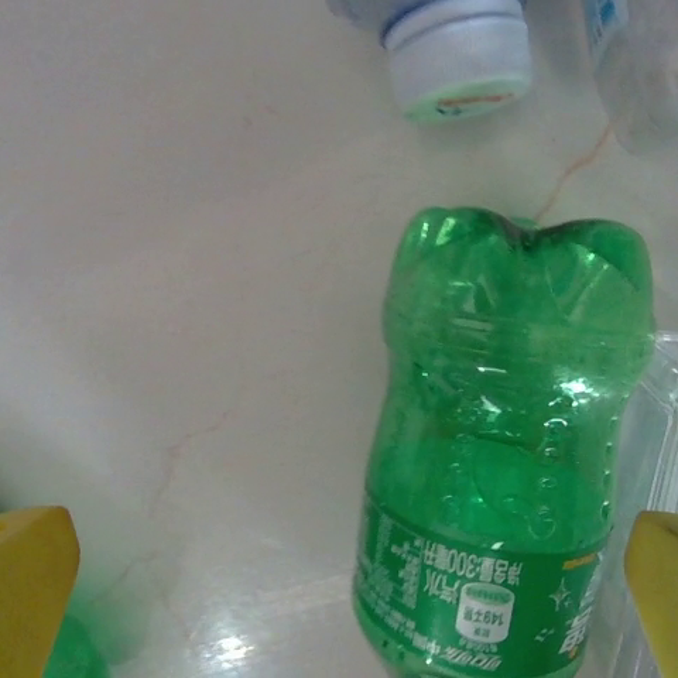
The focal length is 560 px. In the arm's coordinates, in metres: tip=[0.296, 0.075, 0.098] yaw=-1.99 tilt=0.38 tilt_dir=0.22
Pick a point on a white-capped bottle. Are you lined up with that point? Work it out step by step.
White-capped bottle: pixel (458, 57)
Spot straight below the gripper: (388, 459)
Offset right in the image ≈ 0.013 m
Offset up in the image ≈ 0.090 m
Image right, in the arm's axes = (cos(yaw), sin(yaw)) = (cos(-1.99), sin(-1.99)) = (-0.407, -0.913)
Image up, in the arm's axes = (-sin(yaw), cos(yaw)) = (0.913, -0.407)
Move = offset right × image right + offset up × image up = 0.013 × (-0.407, -0.913) + 0.090 × (0.913, -0.407) = (0.077, -0.048) m
New position = tip + move = (0.296, 0.075) + (0.077, -0.048) = (0.373, 0.027) m
Distance to move = √(0.077² + (-0.048)²) = 0.091 m
Lined up (within 0.02 m)? 0.091 ≥ 0.02, so no
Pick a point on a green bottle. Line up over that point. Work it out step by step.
Green bottle: pixel (503, 466)
Spot straight below the gripper: (388, 459)
Offset right in the image ≈ 0.026 m
Offset up in the image ≈ 0.004 m
Image right, in the arm's axes = (cos(yaw), sin(yaw)) = (cos(-1.99), sin(-1.99)) = (-0.407, -0.913)
Image up, in the arm's axes = (-sin(yaw), cos(yaw)) = (0.913, -0.407)
Move = offset right × image right + offset up × image up = 0.026 × (-0.407, -0.913) + 0.004 × (0.913, -0.407) = (-0.007, -0.025) m
New position = tip + move = (0.296, 0.075) + (-0.007, -0.025) = (0.289, 0.050) m
Distance to move = √((-0.007)² + (-0.025)²) = 0.026 m
Lined up before the move (within 0.02 m)? 0.026 ≥ 0.02, so no
